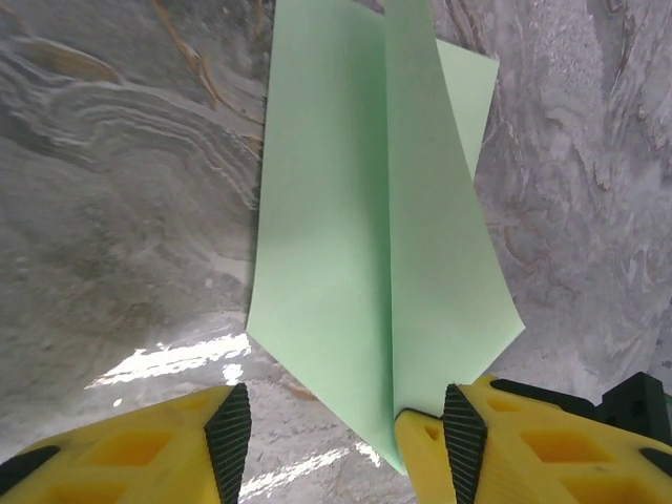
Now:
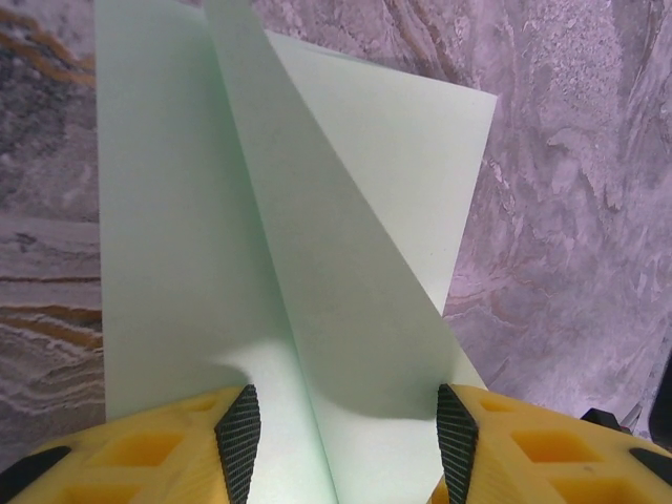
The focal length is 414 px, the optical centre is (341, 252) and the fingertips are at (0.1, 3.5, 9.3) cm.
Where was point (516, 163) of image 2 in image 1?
[523, 125]
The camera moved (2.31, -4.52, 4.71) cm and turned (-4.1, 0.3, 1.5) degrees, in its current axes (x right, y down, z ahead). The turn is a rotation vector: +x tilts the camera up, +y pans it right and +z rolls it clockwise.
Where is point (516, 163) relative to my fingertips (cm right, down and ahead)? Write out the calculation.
Same point in image 1: (523, 125)
Lens distortion: small
With the camera's turn undone = (523, 125) rotated by (4.1, -0.3, -1.5) degrees = (521, 87)
Shift in y = 87 - 163 = -76 px
Pixels from centre = 87 - 252 = -165 px
Depth = (focal length × move down - pixels from centre × move ahead) / shift = (414 × (-4.52) - (-165) × 4.71) / (-76) = (-1871.28 - (-777.15)) / (-76) = -1094.13 / (-76) = 14.4 cm
Right of the camera = (x - centre x) × depth / focal length = (516 - 341) × 14.4 / 414 = 6.1 cm
Down from the camera = (y - centre y) × depth / focal length = (163 - 252) × 14.4 / 414 = -3.1 cm
From the fingertips = (right, down, depth) - fingertips = (6.1, -3.1, 14.4) - (0.1, 3.5, 9.3) = (6.0, -6.6, 5.1) cm
Is that point where the fingertips would close? no
